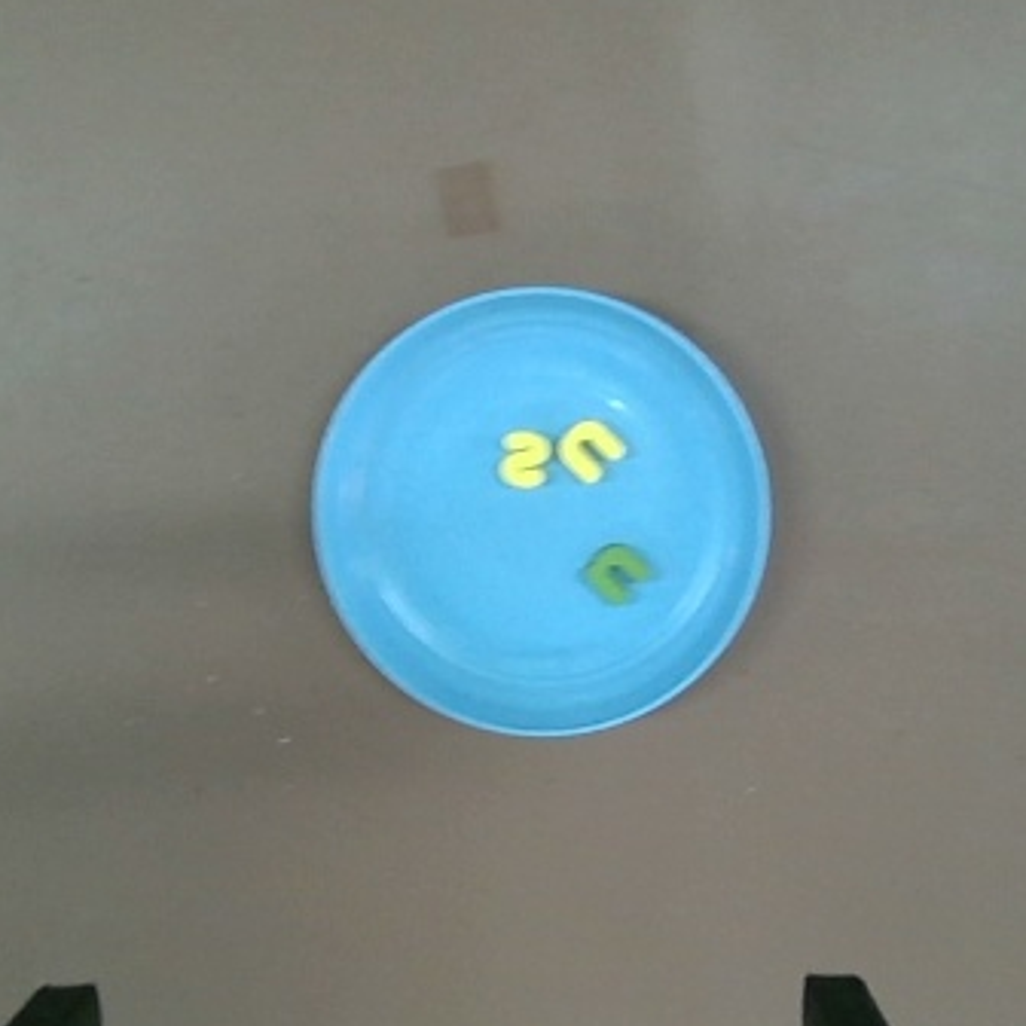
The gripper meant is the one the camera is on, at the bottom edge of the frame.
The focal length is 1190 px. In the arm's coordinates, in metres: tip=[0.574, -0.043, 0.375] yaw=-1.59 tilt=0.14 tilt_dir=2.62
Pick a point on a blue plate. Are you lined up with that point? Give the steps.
Blue plate: at (542, 477)
Spot straight below the gripper: (566, 524)
Offset right in the picture ≈ -0.009 m
Offset up in the picture ≈ 0.021 m
Picture right, in the arm's axes = (cos(yaw), sin(yaw)) = (cos(-1.59), sin(-1.59)) = (-0.019, -1.000)
Picture up, in the arm's axes = (-sin(yaw), cos(yaw)) = (1.000, -0.019)
Move = offset right × picture right + offset up × picture up = -0.009 × (-0.019, -1.000) + 0.021 × (1.000, -0.019) = (0.021, 0.009) m
Target = tip + move = (0.574, -0.043) + (0.021, 0.009) = (0.595, -0.034) m
Length of the move = √(0.021² + 0.009²) = 0.023 m
Lined up (within 0.02 m)? 0.023 ≥ 0.02, so no
